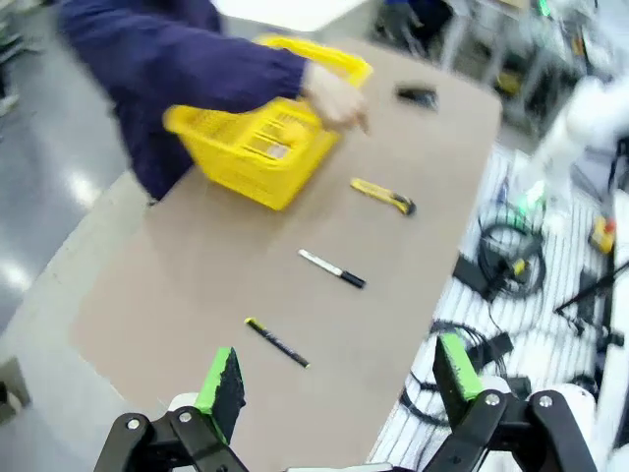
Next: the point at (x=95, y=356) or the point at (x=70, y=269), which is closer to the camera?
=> The point at (x=95, y=356)
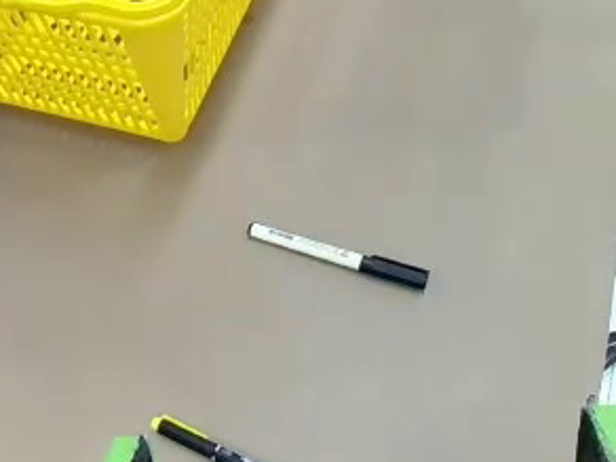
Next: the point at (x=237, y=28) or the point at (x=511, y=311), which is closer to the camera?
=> The point at (x=511, y=311)
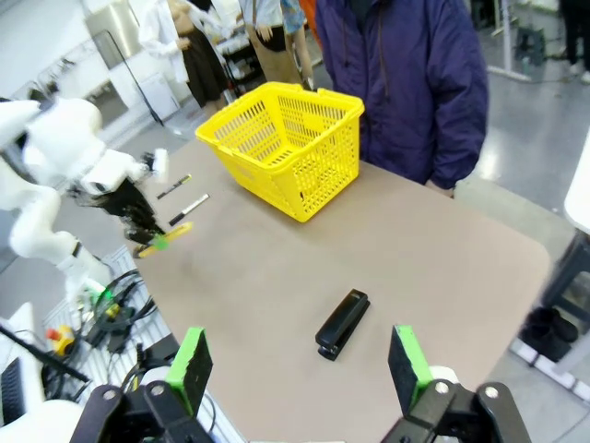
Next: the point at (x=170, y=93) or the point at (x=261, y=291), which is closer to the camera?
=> The point at (x=261, y=291)
